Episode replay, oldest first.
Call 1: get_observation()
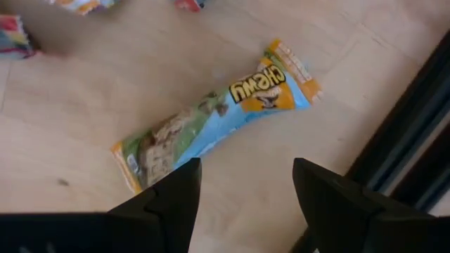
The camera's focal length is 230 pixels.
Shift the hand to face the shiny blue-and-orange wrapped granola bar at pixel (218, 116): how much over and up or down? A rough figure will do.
15 mm to the left and 15 mm up.

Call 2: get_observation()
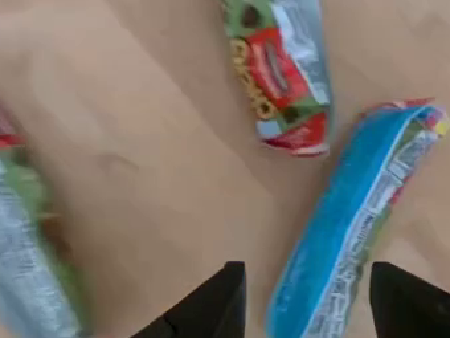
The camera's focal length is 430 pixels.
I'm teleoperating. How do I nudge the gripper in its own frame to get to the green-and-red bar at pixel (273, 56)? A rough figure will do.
8 mm to the left, 51 mm up and 66 mm forward.

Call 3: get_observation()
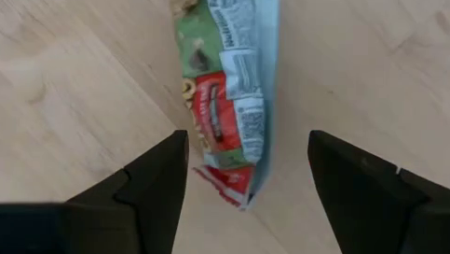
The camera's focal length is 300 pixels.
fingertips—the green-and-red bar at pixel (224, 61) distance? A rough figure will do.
30 mm.

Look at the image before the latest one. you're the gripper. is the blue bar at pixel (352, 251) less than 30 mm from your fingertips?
No.

